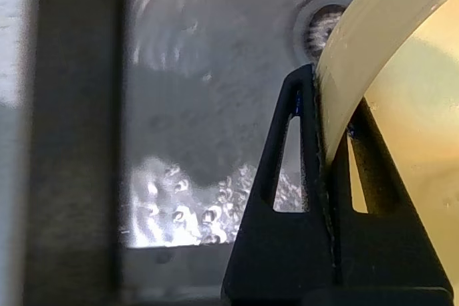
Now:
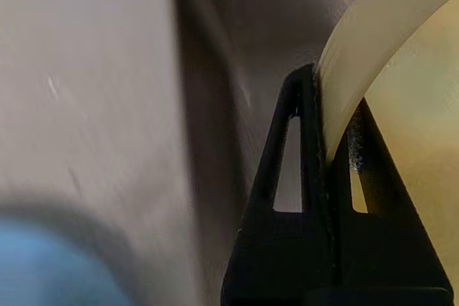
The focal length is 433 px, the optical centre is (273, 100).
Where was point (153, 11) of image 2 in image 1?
out of view
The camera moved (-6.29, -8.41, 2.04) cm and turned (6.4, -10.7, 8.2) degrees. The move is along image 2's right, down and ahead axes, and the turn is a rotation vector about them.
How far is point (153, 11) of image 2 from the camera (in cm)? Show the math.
Match in image 1: out of view, so can't triangulate
Depth by eye ≈ 28.2 cm
